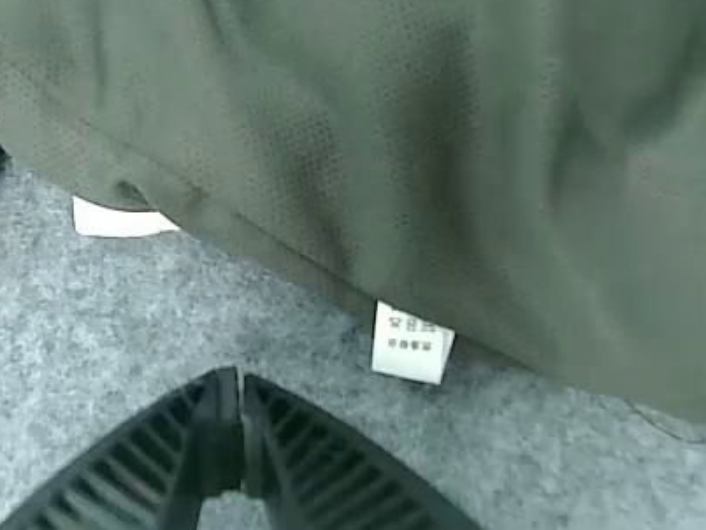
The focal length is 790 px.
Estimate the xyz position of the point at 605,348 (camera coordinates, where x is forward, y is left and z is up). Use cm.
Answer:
(15.3, -4.7, -1.6)

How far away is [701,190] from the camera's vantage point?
16.7cm

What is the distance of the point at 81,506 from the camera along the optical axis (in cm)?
9.4

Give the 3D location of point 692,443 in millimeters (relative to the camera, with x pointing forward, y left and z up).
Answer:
(170, -69, -36)

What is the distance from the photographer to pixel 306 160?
0.147m

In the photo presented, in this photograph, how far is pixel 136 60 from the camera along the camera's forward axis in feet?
0.487

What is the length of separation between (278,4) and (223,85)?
0.018 m

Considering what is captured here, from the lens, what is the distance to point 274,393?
0.416ft

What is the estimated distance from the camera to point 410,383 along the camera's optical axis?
164 mm

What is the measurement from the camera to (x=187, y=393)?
0.123 meters

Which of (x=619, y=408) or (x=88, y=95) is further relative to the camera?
(x=619, y=408)

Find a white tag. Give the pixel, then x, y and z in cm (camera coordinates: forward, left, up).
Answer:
(411, 341), at (15.8, -1.2, -1.5)

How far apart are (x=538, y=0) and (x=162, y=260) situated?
0.088 meters

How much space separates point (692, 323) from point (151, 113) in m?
0.110

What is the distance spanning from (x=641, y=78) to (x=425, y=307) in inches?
2.46

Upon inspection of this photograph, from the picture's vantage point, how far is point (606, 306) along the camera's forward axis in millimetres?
153
